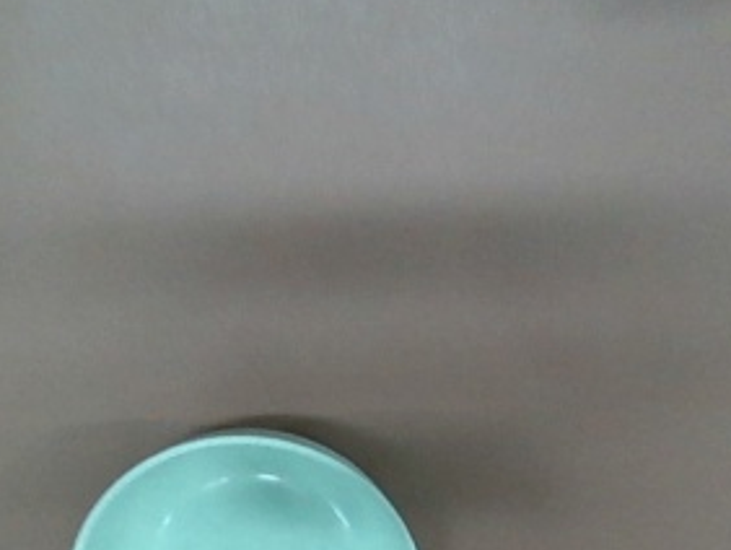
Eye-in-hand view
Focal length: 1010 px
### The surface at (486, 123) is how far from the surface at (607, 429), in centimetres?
13.4

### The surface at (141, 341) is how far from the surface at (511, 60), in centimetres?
17.9

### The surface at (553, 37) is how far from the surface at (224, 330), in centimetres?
16.7

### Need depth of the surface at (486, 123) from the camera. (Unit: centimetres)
38.9

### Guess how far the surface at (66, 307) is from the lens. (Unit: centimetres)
39.9

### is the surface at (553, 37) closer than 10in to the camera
no

